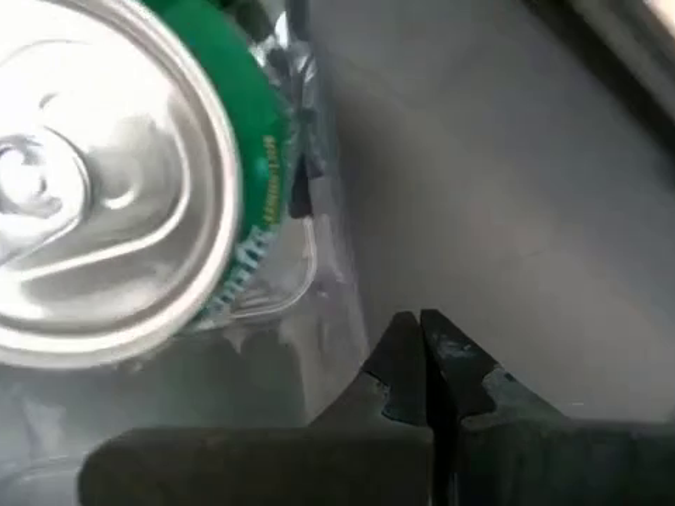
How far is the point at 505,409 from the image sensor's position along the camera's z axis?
0.202 ft

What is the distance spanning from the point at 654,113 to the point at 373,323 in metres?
0.15

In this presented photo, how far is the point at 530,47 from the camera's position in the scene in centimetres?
17.6

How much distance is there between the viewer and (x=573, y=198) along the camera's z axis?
19.5 centimetres

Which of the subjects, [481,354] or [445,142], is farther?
[445,142]

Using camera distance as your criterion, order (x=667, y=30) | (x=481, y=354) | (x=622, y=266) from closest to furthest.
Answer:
(x=481, y=354) → (x=667, y=30) → (x=622, y=266)

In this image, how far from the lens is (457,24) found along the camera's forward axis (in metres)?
0.17

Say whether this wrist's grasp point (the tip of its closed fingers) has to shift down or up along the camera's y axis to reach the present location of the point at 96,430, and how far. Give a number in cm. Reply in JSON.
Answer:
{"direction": "down", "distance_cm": 6.3}

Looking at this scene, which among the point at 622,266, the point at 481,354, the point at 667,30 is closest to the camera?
the point at 481,354

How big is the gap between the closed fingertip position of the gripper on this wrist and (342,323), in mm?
101

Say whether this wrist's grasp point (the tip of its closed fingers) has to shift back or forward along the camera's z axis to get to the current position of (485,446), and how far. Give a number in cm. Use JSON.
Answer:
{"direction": "back", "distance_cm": 5.1}

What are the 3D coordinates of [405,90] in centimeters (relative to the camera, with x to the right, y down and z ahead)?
(2.7, -6.4, 18.0)

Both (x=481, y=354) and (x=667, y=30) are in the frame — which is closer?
(x=481, y=354)

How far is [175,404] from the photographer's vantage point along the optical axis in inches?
8.46

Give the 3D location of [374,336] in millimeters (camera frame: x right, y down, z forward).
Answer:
(17, 38, 210)

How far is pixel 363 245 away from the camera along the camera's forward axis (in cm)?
19.7

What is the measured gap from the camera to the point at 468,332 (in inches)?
8.36

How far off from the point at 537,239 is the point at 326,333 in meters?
0.10

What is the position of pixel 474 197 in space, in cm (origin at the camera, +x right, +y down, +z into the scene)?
(5.9, -2.4, 19.3)

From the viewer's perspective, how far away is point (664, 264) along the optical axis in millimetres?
207

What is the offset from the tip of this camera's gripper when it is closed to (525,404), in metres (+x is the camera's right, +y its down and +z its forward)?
(0.010, 0.002, -0.045)

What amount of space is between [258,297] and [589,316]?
0.16 m

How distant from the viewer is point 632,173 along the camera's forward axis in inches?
7.60

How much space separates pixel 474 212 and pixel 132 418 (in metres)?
0.18

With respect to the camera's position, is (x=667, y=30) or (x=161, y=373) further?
(x=161, y=373)

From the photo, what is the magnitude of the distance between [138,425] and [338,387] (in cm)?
9.4
